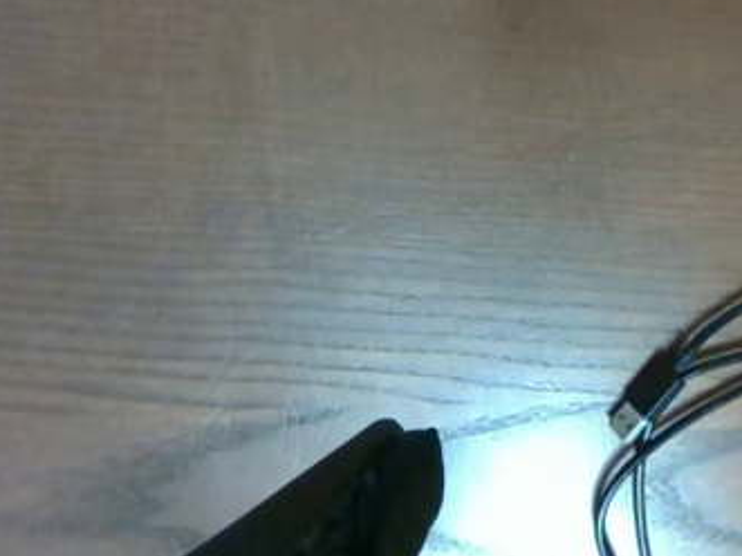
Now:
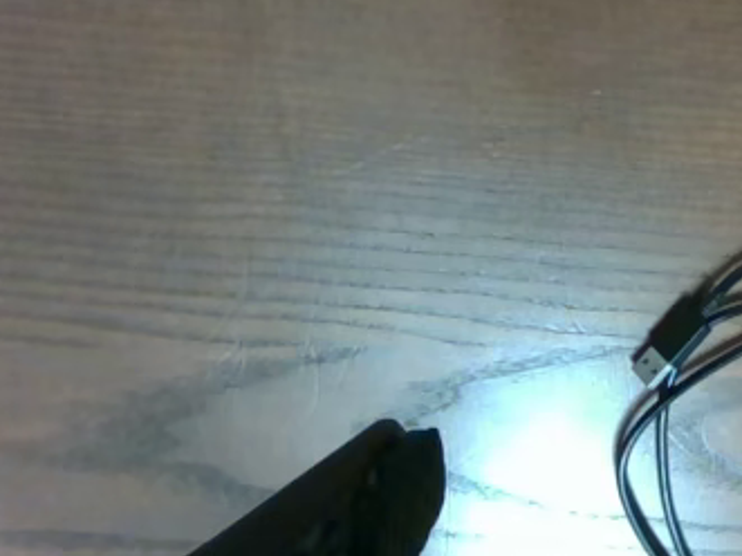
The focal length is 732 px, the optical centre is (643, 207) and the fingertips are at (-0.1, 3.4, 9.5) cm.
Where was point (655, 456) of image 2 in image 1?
[632, 510]
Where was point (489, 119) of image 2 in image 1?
[468, 185]
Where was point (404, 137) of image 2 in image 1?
[387, 203]
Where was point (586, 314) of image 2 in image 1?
[563, 372]
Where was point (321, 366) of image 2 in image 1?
[303, 427]
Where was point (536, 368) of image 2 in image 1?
[515, 425]
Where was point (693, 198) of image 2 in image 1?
[666, 257]
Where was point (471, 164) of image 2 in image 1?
[451, 228]
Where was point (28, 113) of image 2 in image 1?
[22, 186]
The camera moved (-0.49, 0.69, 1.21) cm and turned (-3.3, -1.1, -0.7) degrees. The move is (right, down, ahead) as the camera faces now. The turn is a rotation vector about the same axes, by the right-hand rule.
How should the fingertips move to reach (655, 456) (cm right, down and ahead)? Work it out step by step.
Match in image 1: (632, 510)
Lens distortion: small, but the parallax is too slight for a reliable depth
Estimated depth ≈ 29.6 cm
Right of the camera = (x − centre x) × depth / focal length = (655 − 643) × 29.6 / 732 = 0.5 cm
Down from the camera = (y − centre y) × depth / focal length = (456 − 207) × 29.6 / 732 = 10.1 cm
From the fingertips = (right, down, depth) − fingertips = (0.5, 10.1, 29.6) − (-0.1, 3.4, 9.5) = (0.6, 6.7, 20.1) cm
Between the fingers? no
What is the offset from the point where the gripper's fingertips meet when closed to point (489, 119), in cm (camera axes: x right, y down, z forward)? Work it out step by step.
Match in image 1: (468, 185)
Lens distortion: small
Corrected for the turn = (468, 185) rotated by (3.3, 1.1, 0.7) degrees = (483, 141)
Parallax in y = 141 − 119 = 22 px
Pixels from centre = 141 − 207 = -66 px
Depth = (focal length × move down − pixels from centre × move ahead) / parallax = (732 × 0.69 − (-66) × 1.21) / 22 = (505.08 − (-79.86)) / 22 = 584.94 / 22 = 26.6 cm
Right of the camera = (x − centre x) × depth / focal length = (489 − 643) × 26.6 / 732 = -5.6 cm
Down from the camera = (y − centre y) × depth / focal length = (119 − 207) × 26.6 / 732 = -3.2 cm
From the fingertips = (right, down, depth) − fingertips = (-5.6, -3.2, 26.6) − (-0.1, 3.4, 9.5) = (-5.5, -6.6, 17.1) cm
Between the fingers? no
